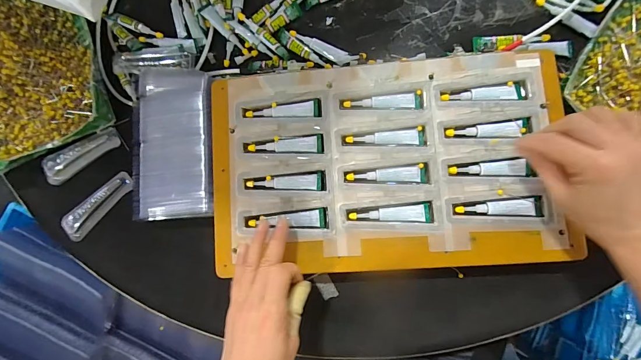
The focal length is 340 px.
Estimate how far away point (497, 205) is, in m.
0.35
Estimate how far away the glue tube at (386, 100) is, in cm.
38.3
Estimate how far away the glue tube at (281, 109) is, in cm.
39.1
